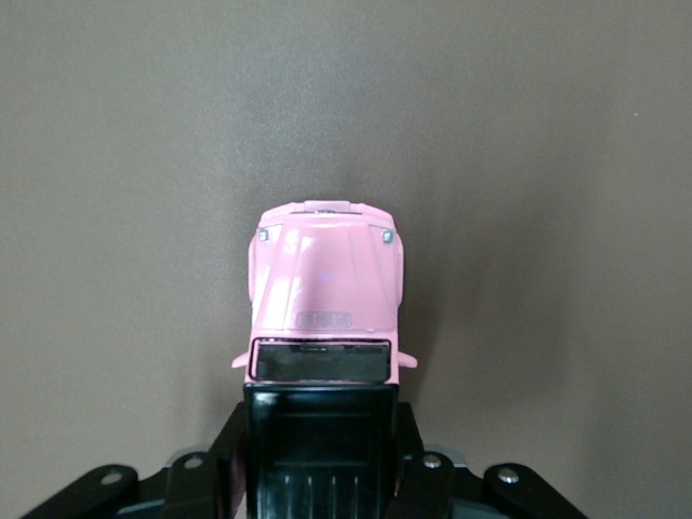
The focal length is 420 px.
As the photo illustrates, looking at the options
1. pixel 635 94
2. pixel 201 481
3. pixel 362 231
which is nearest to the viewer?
pixel 201 481

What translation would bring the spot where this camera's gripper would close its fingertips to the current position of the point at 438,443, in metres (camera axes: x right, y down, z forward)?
(0.046, 0.011, 0.005)

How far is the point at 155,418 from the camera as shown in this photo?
0.17m

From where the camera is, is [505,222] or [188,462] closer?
[188,462]

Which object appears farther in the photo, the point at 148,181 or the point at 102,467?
the point at 148,181

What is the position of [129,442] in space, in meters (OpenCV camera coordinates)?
(-0.089, 0.072, 0.168)

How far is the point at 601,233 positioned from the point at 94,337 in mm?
201

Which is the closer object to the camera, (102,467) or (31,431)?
(102,467)

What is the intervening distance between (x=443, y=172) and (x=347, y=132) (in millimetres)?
39

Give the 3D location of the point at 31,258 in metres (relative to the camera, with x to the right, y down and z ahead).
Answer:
(-0.122, -0.002, 0.160)

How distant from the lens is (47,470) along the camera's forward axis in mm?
169

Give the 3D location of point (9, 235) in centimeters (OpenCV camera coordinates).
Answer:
(-13.0, -1.1, 15.9)

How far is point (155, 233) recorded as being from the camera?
159 mm

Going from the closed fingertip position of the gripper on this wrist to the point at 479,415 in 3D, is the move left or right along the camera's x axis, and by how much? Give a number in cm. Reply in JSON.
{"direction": "right", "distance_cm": 6.3}

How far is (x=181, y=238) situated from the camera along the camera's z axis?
0.522 feet

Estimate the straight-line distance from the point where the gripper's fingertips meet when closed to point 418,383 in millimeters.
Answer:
41

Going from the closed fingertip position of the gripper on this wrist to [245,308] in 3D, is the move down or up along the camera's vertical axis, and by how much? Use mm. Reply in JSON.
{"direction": "up", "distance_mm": 45}

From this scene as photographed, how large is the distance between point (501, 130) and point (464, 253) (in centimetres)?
4.8

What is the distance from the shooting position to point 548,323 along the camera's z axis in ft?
0.54

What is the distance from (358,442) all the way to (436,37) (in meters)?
0.14

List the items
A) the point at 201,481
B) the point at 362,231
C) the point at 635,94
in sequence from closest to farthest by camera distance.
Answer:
the point at 201,481 < the point at 362,231 < the point at 635,94

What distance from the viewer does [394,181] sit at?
0.517ft

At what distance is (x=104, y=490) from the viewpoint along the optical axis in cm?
10.2

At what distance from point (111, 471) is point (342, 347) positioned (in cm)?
6.8

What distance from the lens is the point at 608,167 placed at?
0.516ft

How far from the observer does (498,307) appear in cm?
16.3

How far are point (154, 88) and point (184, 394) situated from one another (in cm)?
11.7
